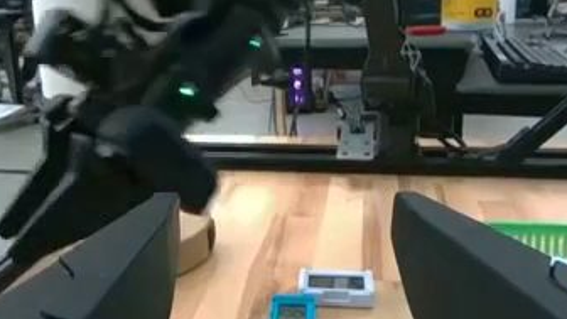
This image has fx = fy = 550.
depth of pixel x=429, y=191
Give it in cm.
68.9 centimetres.

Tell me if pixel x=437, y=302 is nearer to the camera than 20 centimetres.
Yes.

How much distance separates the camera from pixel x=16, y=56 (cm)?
376.9 centimetres.

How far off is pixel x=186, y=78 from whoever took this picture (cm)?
32.6 centimetres.

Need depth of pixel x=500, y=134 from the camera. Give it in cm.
83.2 centimetres.

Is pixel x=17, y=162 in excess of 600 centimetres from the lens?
No.

